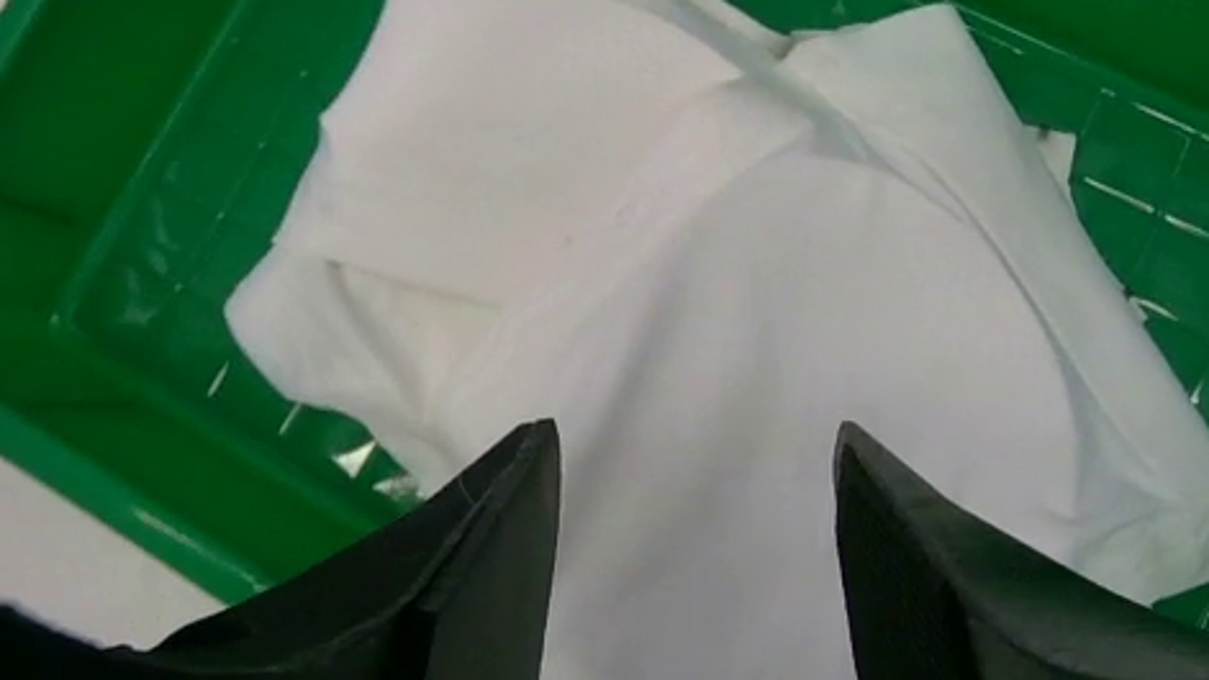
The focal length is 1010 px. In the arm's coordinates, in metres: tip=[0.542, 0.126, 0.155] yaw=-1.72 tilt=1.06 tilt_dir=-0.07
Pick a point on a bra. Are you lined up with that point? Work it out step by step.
Bra: at (678, 252)
Where the gripper would land if lowered vertically: (741, 436)
Error right in the image ≈ -0.013 m
Error up in the image ≈ 0.042 m
Image right, in the arm's axes = (cos(yaw), sin(yaw)) = (cos(-1.72), sin(-1.72)) = (-0.149, -0.989)
Image up, in the arm's axes = (-sin(yaw), cos(yaw)) = (0.989, -0.149)
Move = error right · image right + error up · image up = -0.013 · (-0.149, -0.989) + 0.042 · (0.989, -0.149) = (0.043, 0.007) m
Target = tip + move = (0.542, 0.126) + (0.043, 0.007) = (0.585, 0.133) m
Length of the move = √(0.043² + 0.007²) = 0.044 m
Lined up (within 0.02 m)? 0.044 ≥ 0.02, so no
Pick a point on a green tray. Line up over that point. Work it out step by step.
Green tray: at (62, 98)
Where the gripper would land if lowered vertically: (741, 436)
Error right in the image ≈ -0.193 m
Error up in the image ≈ 0.095 m
Image right, in the arm's axes = (cos(yaw), sin(yaw)) = (cos(-1.72), sin(-1.72)) = (-0.149, -0.989)
Image up, in the arm's axes = (-sin(yaw), cos(yaw)) = (0.989, -0.149)
Move = error right · image right + error up · image up = -0.193 · (-0.149, -0.989) + 0.095 · (0.989, -0.149) = (0.123, 0.177) m
Target = tip + move = (0.542, 0.126) + (0.123, 0.177) = (0.665, 0.303) m
Length of the move = √(0.123² + 0.177²) = 0.216 m
Lined up before the move (within 0.02 m)? 0.216 ≥ 0.02, so no
